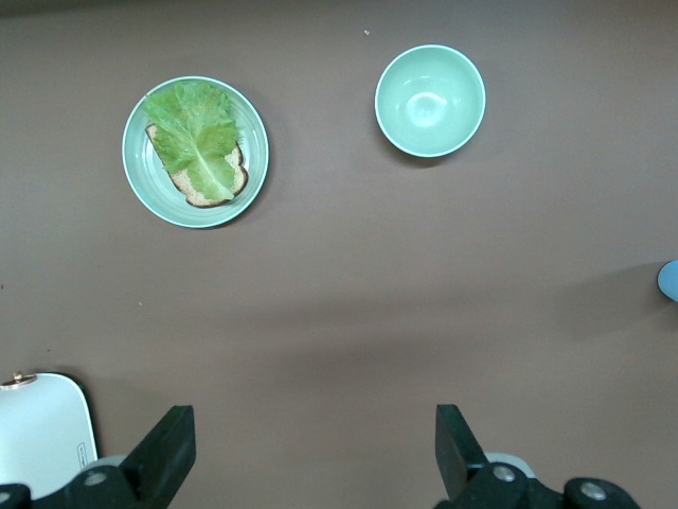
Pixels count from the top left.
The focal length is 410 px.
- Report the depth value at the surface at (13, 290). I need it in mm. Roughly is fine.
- 601 mm
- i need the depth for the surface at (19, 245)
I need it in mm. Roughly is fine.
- 594 mm
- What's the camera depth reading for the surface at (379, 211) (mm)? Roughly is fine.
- 570 mm
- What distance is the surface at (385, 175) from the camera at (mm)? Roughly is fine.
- 564 mm
